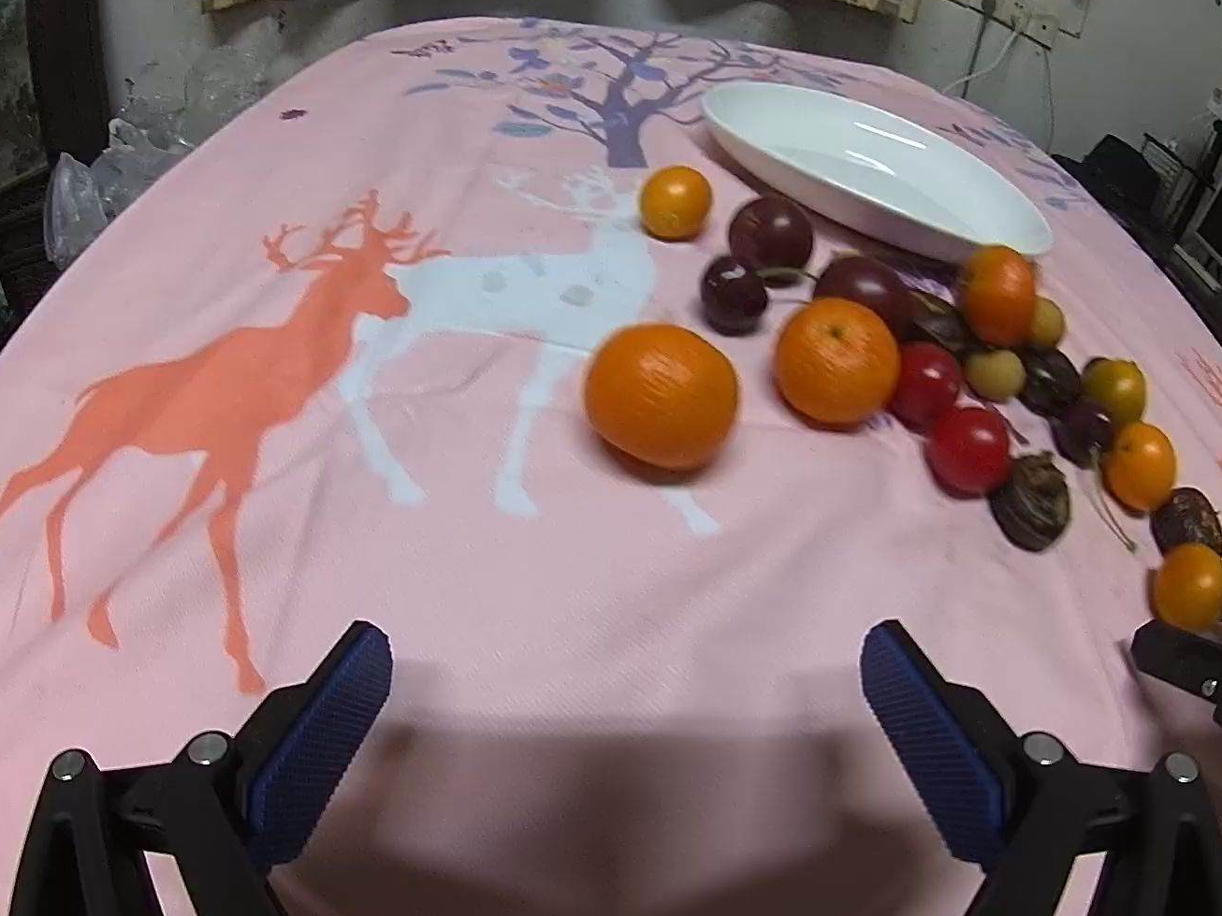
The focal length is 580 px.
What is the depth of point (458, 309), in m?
0.210
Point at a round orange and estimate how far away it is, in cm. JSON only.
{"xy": [661, 390], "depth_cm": 14.8}
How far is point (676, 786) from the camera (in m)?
0.116
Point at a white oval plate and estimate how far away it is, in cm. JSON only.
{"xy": [843, 158], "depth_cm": 36.5}
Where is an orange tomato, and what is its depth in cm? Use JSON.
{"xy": [998, 289], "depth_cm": 18.7}
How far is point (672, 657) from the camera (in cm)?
13.6
